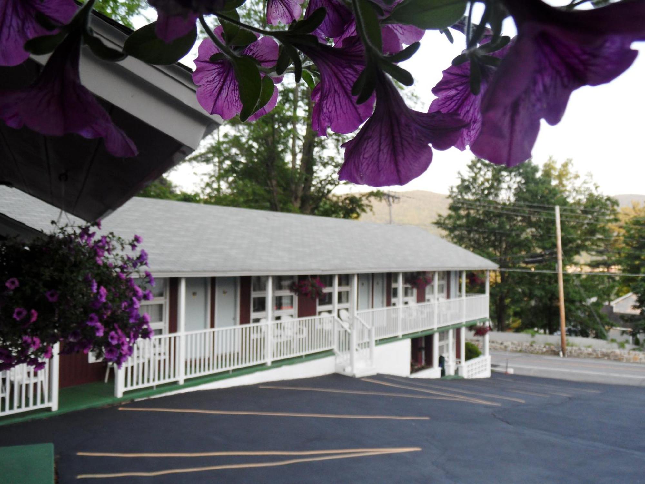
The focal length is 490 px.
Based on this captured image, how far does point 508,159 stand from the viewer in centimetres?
33

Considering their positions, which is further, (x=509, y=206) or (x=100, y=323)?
(x=509, y=206)

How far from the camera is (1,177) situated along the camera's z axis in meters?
3.74

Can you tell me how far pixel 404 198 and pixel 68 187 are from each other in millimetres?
30631

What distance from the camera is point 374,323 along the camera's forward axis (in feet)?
48.6

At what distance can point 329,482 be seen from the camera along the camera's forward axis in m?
5.84

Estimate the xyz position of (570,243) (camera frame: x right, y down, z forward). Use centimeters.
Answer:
(1738, 8, 3397)

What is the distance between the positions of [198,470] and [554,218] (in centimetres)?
3396

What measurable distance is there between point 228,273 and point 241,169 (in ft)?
48.7

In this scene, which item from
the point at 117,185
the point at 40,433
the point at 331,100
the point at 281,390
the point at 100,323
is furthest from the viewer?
the point at 281,390

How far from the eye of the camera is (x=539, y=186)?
3450cm

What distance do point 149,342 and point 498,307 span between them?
107 feet

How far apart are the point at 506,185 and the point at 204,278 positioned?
3022 centimetres

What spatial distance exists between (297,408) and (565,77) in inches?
376

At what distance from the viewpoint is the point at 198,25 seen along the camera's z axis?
42 cm

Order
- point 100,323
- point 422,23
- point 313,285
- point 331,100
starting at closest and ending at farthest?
1. point 422,23
2. point 331,100
3. point 100,323
4. point 313,285

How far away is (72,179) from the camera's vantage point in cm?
325

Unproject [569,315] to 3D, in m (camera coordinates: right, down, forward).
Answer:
(16.96, 5.05, 33.41)

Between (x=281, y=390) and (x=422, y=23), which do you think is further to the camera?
(x=281, y=390)

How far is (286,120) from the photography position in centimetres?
2275

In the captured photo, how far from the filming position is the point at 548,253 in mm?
32531

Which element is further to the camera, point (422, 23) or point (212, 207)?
point (212, 207)

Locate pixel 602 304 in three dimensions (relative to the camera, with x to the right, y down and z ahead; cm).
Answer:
(1962, 434, 3397)
